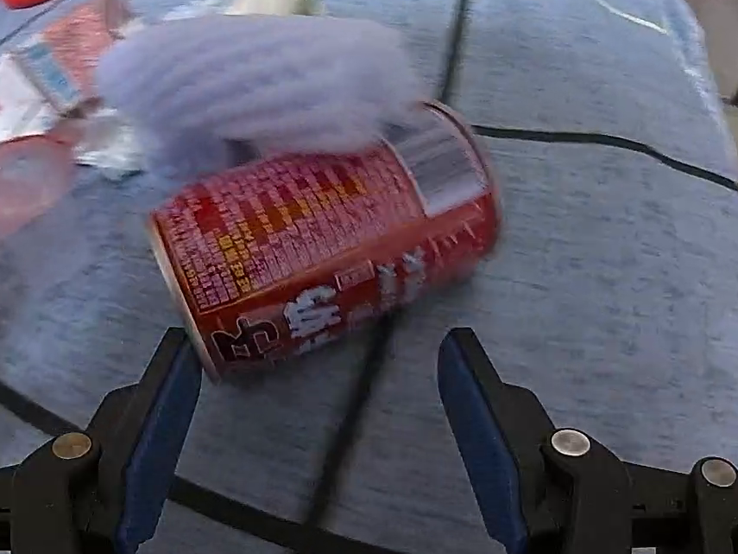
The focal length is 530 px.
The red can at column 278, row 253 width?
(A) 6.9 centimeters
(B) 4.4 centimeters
B
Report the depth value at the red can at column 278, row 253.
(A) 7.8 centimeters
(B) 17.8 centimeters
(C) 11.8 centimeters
C
